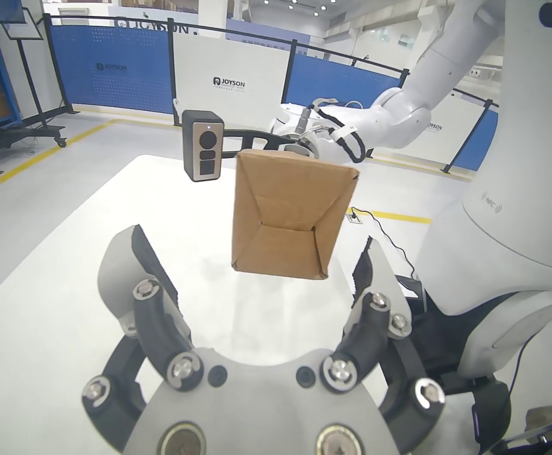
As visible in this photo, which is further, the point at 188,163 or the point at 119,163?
the point at 119,163

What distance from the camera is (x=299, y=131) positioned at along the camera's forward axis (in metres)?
0.254

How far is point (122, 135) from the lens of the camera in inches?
91.84

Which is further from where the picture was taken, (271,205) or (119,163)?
(119,163)

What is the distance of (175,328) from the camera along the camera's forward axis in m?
0.070

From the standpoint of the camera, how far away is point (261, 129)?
2.944m

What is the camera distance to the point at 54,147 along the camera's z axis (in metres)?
1.875

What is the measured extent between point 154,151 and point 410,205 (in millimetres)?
2767

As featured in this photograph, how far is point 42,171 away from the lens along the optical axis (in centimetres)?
155.5

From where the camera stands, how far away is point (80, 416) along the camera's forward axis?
197mm

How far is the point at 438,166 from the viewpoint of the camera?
3.258m

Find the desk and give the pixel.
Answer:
[64, 258]

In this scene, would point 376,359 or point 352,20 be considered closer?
point 376,359

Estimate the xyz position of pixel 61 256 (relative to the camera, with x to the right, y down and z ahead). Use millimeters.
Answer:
(-353, 44, 340)

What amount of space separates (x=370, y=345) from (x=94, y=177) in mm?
2150

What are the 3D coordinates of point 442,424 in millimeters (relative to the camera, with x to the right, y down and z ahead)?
(436, 470, 441)

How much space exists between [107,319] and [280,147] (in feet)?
1.101

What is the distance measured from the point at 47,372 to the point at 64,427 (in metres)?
0.071
